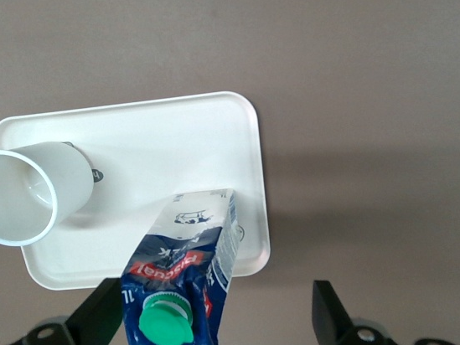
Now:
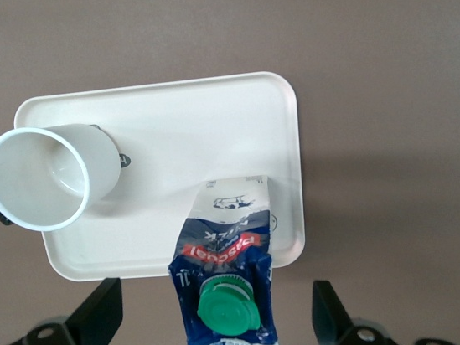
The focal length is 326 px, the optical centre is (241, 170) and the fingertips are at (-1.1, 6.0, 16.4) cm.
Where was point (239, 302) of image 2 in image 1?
[173, 318]
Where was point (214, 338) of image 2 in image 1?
out of view
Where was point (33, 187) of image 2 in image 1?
[7, 203]
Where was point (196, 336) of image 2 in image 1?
out of view
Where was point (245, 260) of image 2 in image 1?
[184, 278]
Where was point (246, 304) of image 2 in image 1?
[180, 320]
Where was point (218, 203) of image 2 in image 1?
[180, 218]
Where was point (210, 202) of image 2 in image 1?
[173, 217]
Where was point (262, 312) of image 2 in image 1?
[197, 327]
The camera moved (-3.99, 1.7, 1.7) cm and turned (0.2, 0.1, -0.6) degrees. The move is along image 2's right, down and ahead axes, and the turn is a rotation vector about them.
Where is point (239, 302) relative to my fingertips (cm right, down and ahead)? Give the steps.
In image 1: (173, 318)
Lens distortion: small
Corrected for the turn = (173, 318) rotated by (-0.2, -0.1, 0.6) degrees = (171, 319)
Shift in x = 171 - 239 = -68 px
Pixels from centre = 171 - 241 = -70 px
Depth = (focal length · move right - pixels from centre · move ahead) / shift = (326 · (-3.99) - (-70) · 1.7) / (-68) = (-1300.74 - (-119)) / (-68) = -1181.74 / (-68) = 17.4 cm
Right of the camera = (x - centre x) · depth / focal length = (239 - 241) · 17.4 / 326 = -0.1 cm
Down from the camera = (y - centre y) · depth / focal length = (302 - 170) · 17.4 / 326 = 7.0 cm
Offset = (right, down, depth) - fingertips = (-0.1, 7.0, 17.4) - (-1.1, 6.0, 16.4) = (1.0, 1.0, 1.0) cm
Between the fingers? maybe
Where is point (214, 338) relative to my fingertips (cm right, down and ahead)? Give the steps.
In image 1: out of view, so can't triangulate
Depth ≈ 18.6 cm
Right of the camera = (x - centre x) · depth / focal length = (214 - 241) · 18.6 / 326 = -1.5 cm
Down from the camera = (y - centre y) · depth / focal length = (338 - 170) · 18.6 / 326 = 9.6 cm
Offset = (right, down, depth) - fingertips = (-1.5, 9.6, 18.6) - (-1.1, 6.0, 16.4) = (-0.4, 3.6, 2.2) cm
Between the fingers? no
